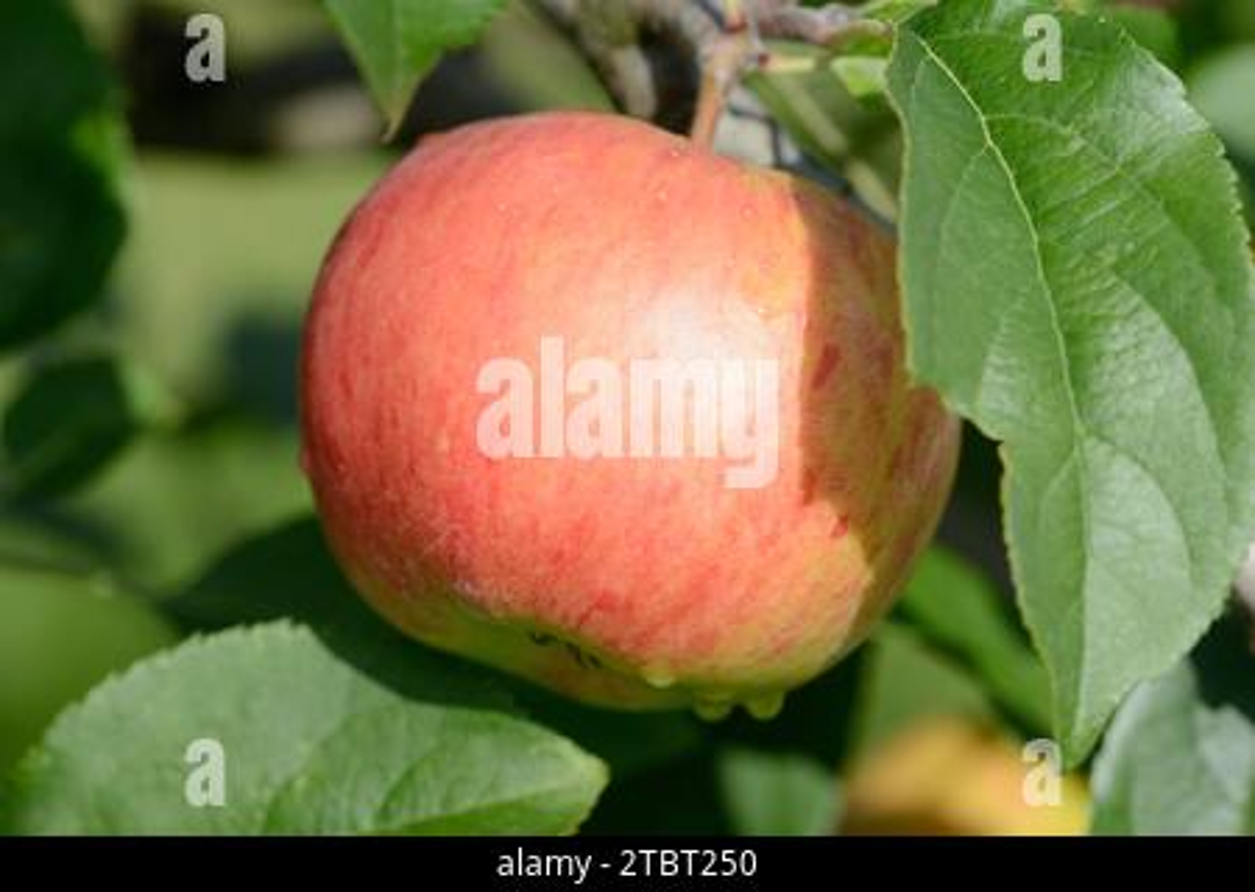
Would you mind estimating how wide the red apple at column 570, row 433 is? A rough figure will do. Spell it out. Seven centimetres.
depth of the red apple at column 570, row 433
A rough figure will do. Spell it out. Forty-six centimetres.
